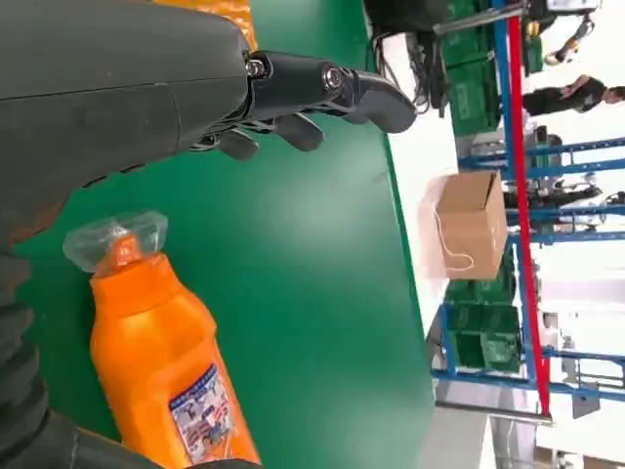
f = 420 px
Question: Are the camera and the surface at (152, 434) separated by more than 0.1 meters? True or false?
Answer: true

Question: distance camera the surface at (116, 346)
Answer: around 25.9 centimeters

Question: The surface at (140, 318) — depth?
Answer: around 26.3 centimeters

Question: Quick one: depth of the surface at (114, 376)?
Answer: around 26.0 centimeters

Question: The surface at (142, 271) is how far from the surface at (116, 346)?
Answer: around 4.9 centimeters

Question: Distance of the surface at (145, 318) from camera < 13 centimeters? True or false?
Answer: false

